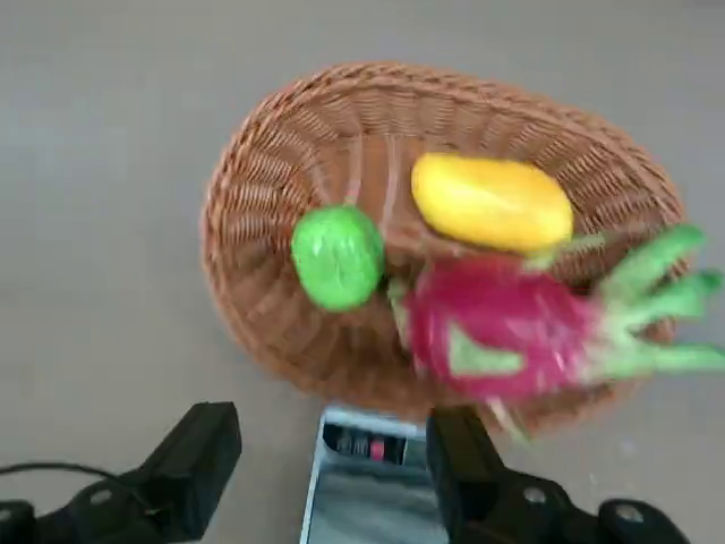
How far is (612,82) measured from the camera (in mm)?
347

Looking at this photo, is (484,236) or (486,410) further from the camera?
(486,410)

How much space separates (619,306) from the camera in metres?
0.29

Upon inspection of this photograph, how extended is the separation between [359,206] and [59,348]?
295 millimetres

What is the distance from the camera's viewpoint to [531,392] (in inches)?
10.84

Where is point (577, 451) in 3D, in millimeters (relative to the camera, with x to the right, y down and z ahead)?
(192, 159, 395)

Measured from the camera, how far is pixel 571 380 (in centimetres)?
26.6

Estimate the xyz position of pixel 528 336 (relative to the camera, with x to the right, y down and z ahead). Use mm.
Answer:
(95, 35, 254)

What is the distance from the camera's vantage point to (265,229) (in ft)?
1.16

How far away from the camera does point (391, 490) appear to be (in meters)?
0.38

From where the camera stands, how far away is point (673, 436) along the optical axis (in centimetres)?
39.2

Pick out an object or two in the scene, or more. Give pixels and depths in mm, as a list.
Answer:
- scale [359, 499]: 381 mm
- apple [337, 255]: 289 mm

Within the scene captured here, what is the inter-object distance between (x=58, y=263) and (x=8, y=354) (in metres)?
0.10

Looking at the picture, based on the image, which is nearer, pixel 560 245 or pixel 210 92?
pixel 560 245

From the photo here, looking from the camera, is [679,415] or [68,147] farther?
[679,415]

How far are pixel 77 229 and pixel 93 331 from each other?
90mm

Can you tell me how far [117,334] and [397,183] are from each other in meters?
0.28

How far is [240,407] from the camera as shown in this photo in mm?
393
